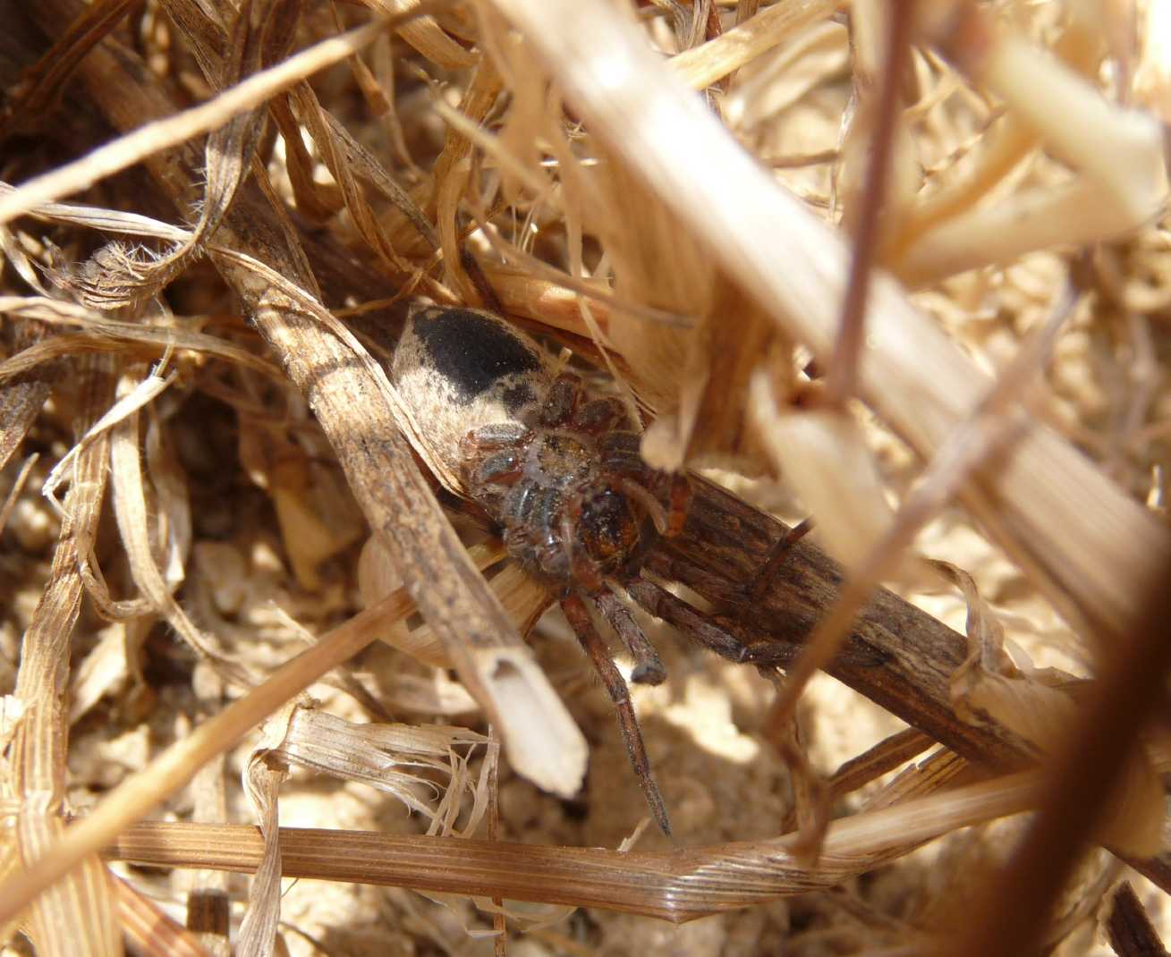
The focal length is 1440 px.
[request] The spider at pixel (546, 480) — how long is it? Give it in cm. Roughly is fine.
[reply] 3 centimeters
